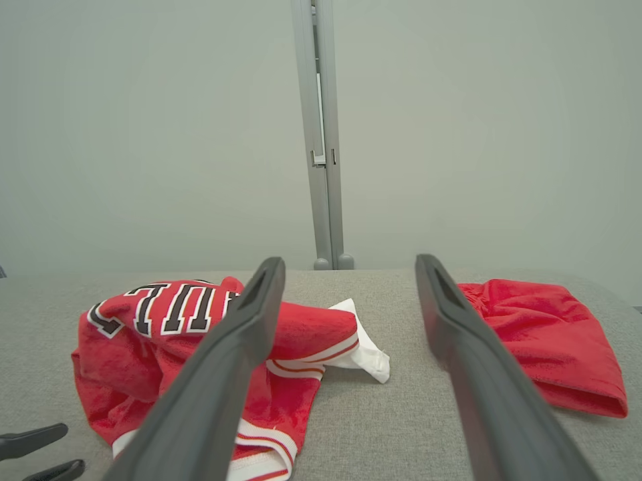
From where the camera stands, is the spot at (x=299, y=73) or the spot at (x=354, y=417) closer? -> The spot at (x=354, y=417)
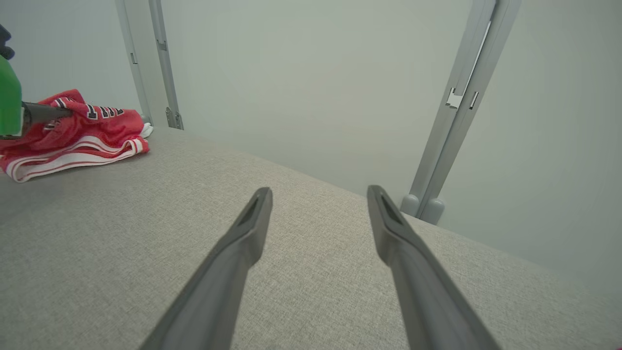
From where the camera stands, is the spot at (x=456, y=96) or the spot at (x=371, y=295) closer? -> The spot at (x=371, y=295)
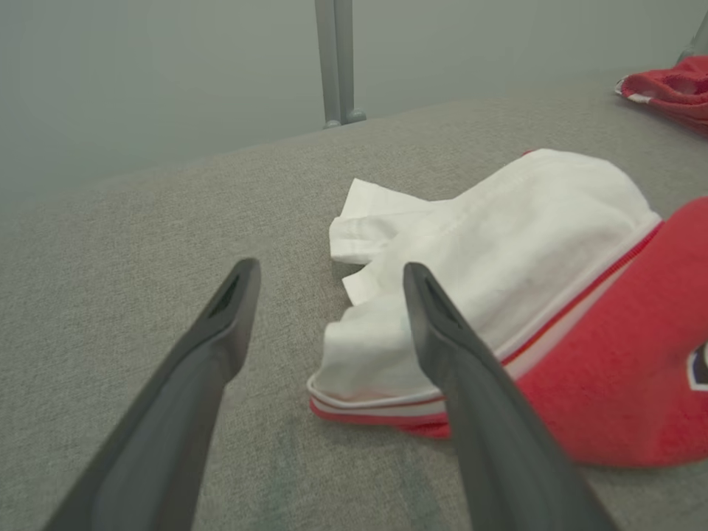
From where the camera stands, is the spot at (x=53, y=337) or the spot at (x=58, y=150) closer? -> The spot at (x=53, y=337)
